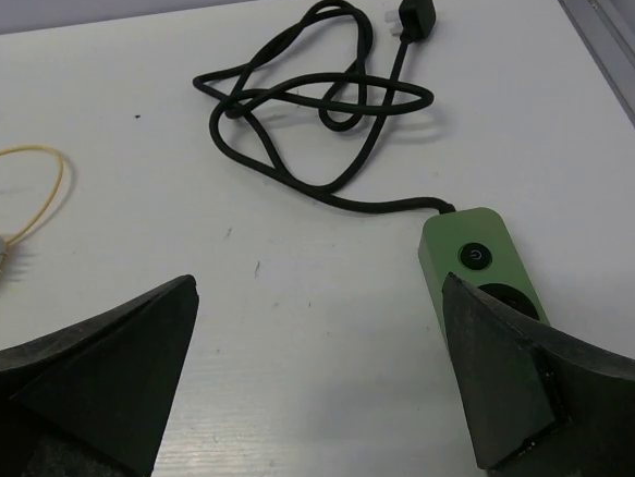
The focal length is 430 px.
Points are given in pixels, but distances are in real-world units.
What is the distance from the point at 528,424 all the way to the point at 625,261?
215 mm

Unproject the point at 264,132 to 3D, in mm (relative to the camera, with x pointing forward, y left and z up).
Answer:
(328, 41, 81)

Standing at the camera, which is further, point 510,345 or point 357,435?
point 357,435

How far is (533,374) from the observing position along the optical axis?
0.078m

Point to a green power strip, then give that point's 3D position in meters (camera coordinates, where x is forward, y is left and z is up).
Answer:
(478,260), at (0.222, -0.085, -0.012)

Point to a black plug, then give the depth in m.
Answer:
(416, 4), 0.352 m

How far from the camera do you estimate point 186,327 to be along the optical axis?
5.61 inches

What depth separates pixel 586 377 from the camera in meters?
0.063

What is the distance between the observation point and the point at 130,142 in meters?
0.356

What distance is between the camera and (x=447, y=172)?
0.294 metres

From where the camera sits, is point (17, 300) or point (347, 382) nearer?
point (347, 382)

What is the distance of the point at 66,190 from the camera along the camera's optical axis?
0.336 m

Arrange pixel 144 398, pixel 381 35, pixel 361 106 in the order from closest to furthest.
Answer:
1. pixel 144 398
2. pixel 361 106
3. pixel 381 35

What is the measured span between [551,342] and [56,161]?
0.386 meters

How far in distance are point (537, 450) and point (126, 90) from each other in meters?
0.421

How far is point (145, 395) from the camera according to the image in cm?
11.3

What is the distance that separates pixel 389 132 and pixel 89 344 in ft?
0.898

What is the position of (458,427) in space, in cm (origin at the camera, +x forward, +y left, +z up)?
(20.9, -7.0, -9.4)

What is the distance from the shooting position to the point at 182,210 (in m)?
0.309
